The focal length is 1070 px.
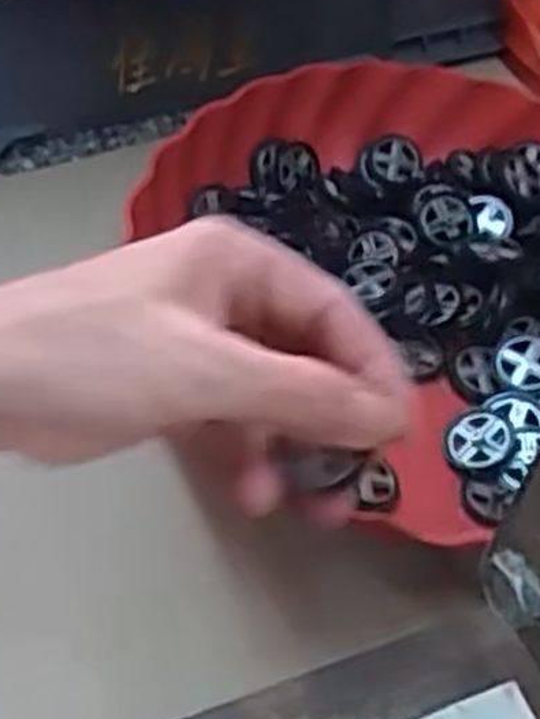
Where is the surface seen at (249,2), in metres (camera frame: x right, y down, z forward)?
(-0.010, -0.168, 0.485)

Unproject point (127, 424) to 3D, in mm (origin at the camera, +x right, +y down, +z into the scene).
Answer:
(-37, 16, 282)

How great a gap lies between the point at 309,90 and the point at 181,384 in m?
0.26

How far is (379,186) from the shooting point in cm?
49.2

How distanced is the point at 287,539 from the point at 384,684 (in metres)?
0.07

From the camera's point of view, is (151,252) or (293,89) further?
(293,89)

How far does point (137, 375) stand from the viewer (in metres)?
0.27

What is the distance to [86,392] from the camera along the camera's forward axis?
275mm

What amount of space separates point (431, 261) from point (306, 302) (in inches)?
7.21

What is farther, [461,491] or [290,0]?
[290,0]

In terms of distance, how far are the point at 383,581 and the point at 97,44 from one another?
26.6cm

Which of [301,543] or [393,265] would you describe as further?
[393,265]

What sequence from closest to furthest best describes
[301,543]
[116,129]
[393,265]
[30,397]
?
[30,397] → [301,543] → [393,265] → [116,129]

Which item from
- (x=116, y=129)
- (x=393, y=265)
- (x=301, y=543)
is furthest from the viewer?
(x=116, y=129)

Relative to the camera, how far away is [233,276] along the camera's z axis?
0.30 m

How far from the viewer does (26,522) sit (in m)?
0.37

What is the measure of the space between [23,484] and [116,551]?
0.04 meters

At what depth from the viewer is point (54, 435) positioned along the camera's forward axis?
0.29 metres

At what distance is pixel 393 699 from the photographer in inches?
12.87

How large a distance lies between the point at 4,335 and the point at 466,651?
0.555 ft

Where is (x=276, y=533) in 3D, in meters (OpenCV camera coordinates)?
(0.002, 0.060, 0.390)

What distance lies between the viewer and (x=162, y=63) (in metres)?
0.50

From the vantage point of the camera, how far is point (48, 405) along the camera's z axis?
0.28 metres
